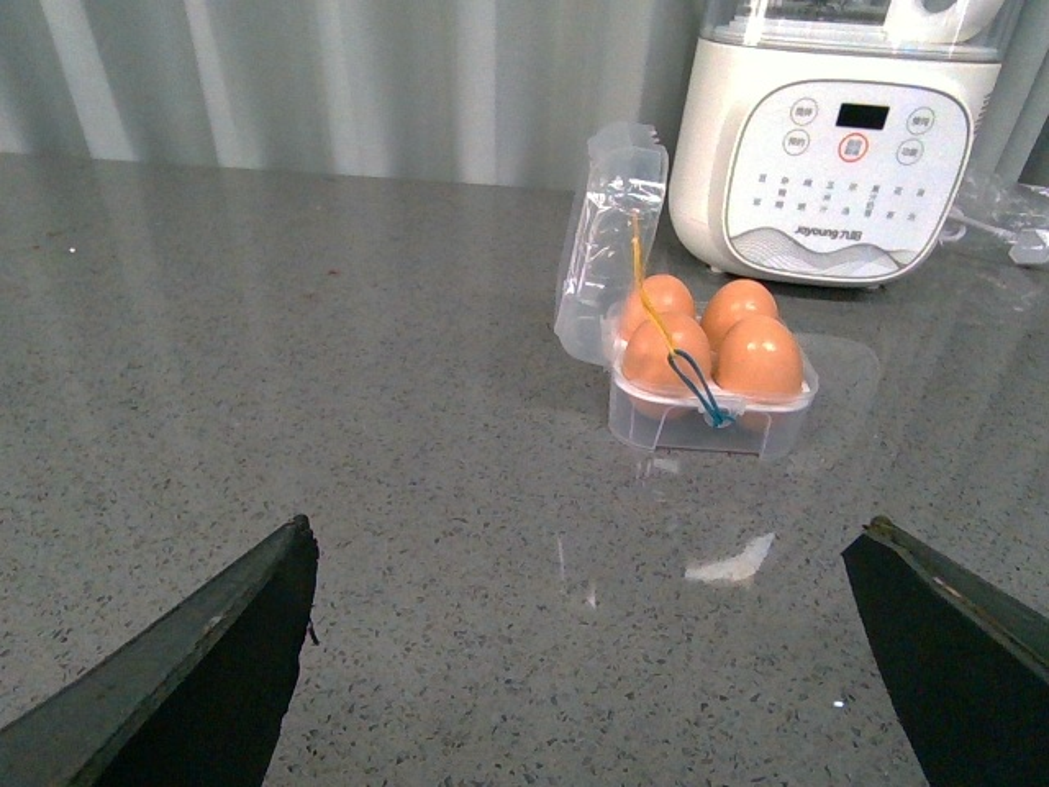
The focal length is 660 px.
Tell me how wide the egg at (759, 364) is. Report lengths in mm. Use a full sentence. The egg at (759, 364) measures 40 millimeters across.
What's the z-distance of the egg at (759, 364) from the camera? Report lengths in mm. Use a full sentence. By my estimate, the egg at (759, 364) is 306 millimeters from the camera.
